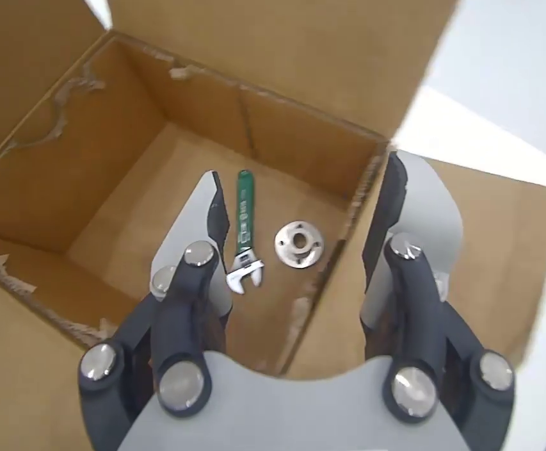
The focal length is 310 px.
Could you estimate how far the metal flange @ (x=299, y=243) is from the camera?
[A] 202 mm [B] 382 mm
[B]
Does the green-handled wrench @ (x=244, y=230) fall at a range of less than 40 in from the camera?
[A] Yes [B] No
[A]
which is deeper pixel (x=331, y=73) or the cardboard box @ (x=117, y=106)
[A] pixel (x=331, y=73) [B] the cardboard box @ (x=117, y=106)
[B]
